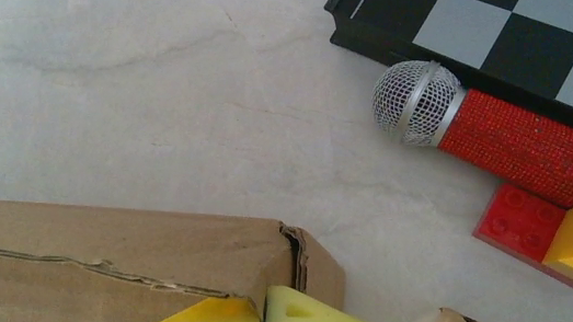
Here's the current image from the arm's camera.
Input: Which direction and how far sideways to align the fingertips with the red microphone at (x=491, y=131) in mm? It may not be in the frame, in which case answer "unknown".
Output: 122mm to the right
